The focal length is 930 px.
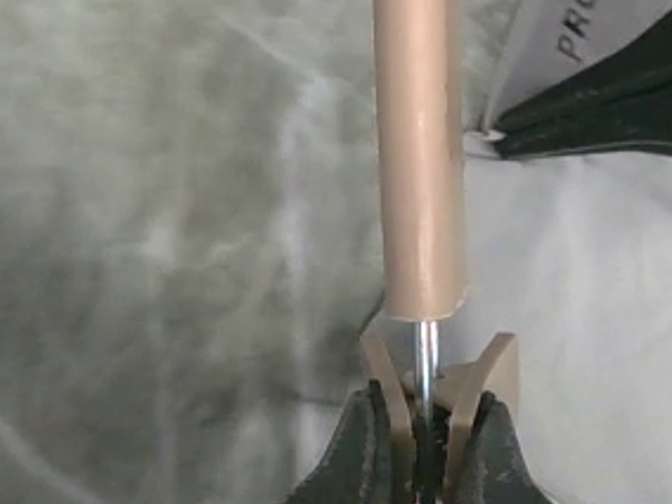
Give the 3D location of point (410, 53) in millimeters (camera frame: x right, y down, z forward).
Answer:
(10, -26, 125)

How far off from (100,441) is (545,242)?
11.3cm

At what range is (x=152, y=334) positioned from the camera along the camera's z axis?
0.580 feet

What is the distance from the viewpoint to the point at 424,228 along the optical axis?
0.128 m

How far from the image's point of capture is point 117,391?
17.3 cm

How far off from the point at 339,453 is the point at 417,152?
0.042 meters

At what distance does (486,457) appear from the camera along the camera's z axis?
110mm

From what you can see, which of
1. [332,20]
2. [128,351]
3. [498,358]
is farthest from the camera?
[332,20]

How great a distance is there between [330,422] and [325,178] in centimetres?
5.1

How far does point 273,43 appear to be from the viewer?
19.2 centimetres

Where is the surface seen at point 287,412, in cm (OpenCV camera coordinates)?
(-0.9, 3.3, 18.9)

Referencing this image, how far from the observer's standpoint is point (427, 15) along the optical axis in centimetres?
12.4

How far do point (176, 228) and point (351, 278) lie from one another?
0.126ft

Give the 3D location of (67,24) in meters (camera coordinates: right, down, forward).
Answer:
(-0.046, -0.039, 0.173)

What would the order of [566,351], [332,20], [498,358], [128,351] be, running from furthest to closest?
1. [566,351]
2. [332,20]
3. [128,351]
4. [498,358]

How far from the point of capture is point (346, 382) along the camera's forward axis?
195 mm

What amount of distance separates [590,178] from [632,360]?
5.0 centimetres

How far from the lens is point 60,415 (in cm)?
16.8

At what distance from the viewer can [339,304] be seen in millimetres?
196

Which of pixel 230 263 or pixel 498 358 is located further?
pixel 230 263

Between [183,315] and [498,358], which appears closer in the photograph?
[498,358]

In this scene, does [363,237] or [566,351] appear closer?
[363,237]

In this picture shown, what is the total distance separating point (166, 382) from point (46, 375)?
2.1 cm
